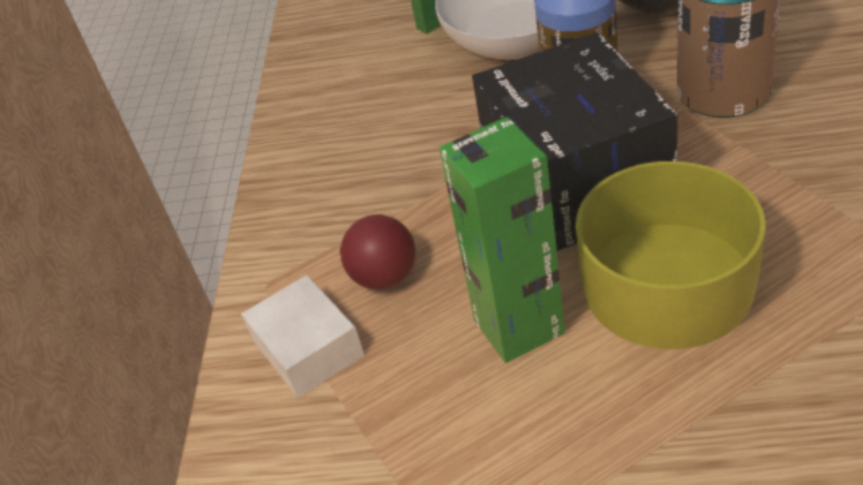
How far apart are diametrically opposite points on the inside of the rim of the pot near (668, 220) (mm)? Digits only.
110
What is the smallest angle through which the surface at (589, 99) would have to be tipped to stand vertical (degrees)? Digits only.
90
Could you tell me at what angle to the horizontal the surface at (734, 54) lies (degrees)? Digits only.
90
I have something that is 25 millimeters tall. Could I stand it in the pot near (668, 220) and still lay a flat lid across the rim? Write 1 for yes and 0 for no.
1
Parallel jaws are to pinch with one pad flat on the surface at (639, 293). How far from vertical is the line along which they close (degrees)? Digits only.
89
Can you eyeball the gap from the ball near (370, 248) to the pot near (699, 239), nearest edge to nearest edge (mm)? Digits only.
115
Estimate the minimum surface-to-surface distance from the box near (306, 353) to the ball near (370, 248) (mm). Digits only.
24
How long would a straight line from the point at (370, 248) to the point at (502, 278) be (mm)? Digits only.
118
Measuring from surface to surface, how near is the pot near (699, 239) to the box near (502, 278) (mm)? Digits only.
22
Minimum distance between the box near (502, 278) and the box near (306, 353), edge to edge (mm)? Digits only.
78
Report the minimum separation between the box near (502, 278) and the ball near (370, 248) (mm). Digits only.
54
